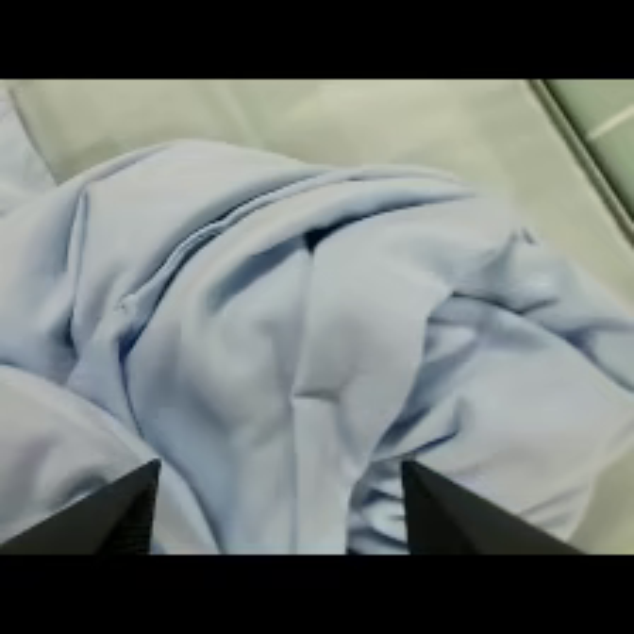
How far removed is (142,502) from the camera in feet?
0.572

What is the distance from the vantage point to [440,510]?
0.533 feet

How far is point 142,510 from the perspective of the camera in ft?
0.575

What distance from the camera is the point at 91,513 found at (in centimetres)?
15.0

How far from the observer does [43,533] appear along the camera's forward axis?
0.456 feet
